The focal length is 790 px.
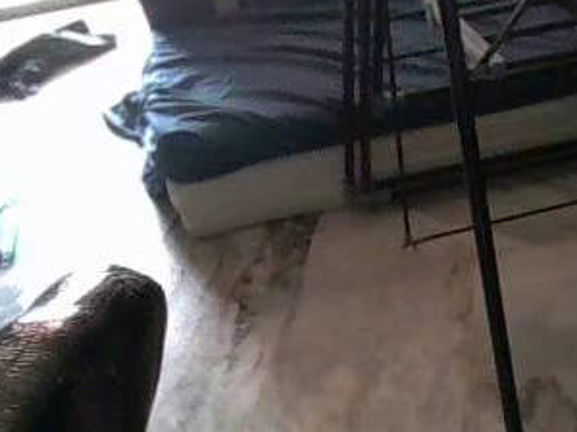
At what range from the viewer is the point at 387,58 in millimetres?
1064

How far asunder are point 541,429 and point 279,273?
1.739 ft

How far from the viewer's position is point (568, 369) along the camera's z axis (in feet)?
3.393

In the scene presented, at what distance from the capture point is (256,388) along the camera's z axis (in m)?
1.119

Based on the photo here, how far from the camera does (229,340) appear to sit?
121.2 cm

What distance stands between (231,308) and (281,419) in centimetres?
26.4

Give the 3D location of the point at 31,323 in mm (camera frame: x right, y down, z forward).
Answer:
(-26, 11, 80)

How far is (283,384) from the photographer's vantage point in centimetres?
111.7

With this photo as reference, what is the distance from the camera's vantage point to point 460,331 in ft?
3.745

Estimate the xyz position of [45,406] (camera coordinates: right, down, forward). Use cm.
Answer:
(-2.0, 1.6, 6.7)

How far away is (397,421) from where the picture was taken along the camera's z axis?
1.022m

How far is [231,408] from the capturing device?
3.593 ft

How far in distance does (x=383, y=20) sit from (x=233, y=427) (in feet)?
1.903

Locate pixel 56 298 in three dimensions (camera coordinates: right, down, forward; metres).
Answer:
(-0.025, 0.009, 0.088)

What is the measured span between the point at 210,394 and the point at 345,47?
529 mm

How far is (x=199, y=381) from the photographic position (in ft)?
3.775
